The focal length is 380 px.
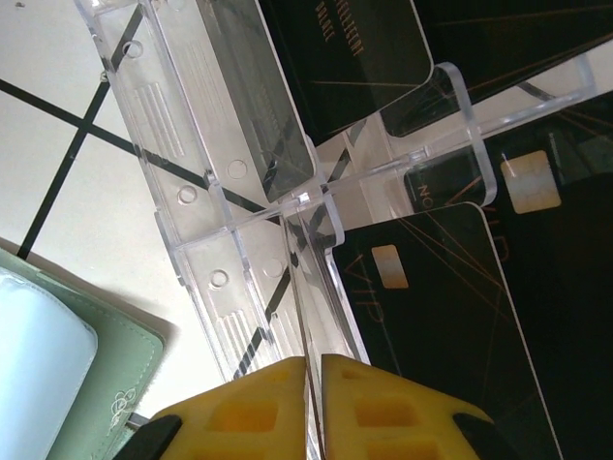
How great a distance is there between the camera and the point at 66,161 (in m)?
0.152

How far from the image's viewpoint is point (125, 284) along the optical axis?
15.5 cm

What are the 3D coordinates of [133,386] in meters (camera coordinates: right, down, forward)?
(-0.071, 0.065, 0.156)

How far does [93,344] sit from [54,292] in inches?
1.01

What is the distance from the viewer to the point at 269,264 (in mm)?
158

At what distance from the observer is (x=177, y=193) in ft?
0.510

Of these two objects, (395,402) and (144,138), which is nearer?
(395,402)

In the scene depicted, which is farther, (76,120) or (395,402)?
(76,120)

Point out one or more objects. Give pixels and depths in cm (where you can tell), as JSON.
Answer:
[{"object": "clear tray", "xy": [191, 124]}, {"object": "green card holder", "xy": [66, 376], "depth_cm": 15.3}]

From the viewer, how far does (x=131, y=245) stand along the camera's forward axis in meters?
0.155

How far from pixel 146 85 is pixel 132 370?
116mm

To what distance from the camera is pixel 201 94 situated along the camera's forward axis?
15.4 centimetres

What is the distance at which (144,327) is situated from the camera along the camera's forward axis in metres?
0.155

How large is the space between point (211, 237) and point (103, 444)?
0.095 meters

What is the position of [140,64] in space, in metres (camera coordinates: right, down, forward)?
(-0.066, -0.066, 0.153)

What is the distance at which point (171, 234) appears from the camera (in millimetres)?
156
